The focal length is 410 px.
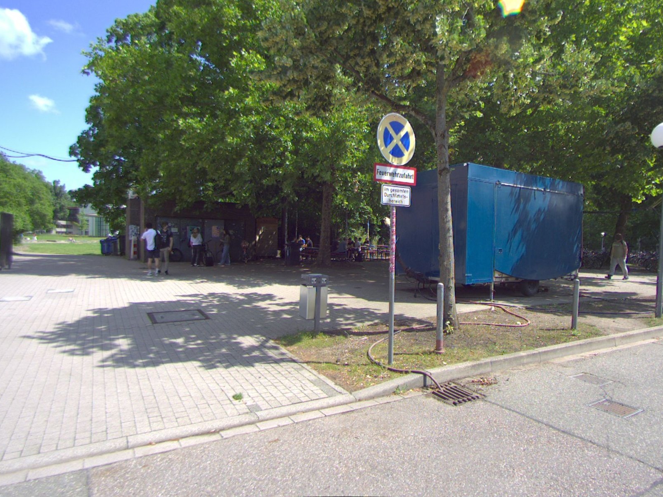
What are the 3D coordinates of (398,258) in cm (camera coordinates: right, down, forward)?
(157, 23, 954)

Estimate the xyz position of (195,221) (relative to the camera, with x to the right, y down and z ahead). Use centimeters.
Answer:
(-717, -136, 2192)

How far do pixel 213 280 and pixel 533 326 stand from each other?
805cm

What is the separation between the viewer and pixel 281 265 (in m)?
17.7

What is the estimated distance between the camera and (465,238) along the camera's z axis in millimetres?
8930

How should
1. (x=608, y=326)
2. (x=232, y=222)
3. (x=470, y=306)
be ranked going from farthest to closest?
(x=232, y=222), (x=470, y=306), (x=608, y=326)

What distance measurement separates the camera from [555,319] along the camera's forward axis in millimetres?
7144

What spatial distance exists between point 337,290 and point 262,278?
2867 mm

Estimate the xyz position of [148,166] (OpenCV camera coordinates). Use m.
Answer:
(-8.48, -3.67, 19.35)

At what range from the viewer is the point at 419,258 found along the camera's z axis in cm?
1006

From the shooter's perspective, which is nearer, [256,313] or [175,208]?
[256,313]

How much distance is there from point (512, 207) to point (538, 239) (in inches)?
53.3

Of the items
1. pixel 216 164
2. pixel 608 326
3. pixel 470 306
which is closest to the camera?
pixel 608 326

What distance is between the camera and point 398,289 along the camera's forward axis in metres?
10.3

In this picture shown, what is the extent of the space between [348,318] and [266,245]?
17718 mm

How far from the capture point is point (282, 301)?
845 cm

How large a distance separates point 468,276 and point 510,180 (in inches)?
102

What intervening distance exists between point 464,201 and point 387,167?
4.46m

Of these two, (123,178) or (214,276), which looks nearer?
(214,276)

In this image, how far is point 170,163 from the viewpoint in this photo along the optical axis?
18.2 metres

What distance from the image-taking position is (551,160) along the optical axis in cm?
1400

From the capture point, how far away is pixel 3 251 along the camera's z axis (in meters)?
14.4
